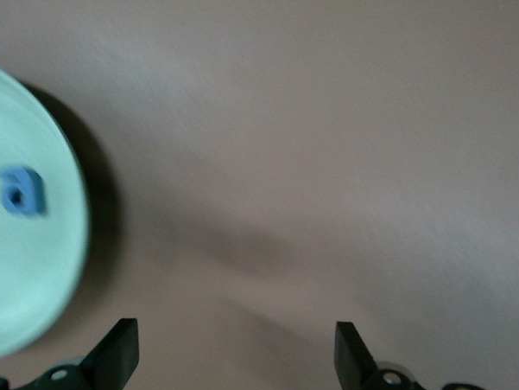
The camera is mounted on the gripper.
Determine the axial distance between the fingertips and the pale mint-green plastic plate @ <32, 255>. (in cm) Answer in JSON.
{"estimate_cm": 7.3}
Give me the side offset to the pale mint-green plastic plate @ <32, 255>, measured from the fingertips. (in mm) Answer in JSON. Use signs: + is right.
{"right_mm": -150}
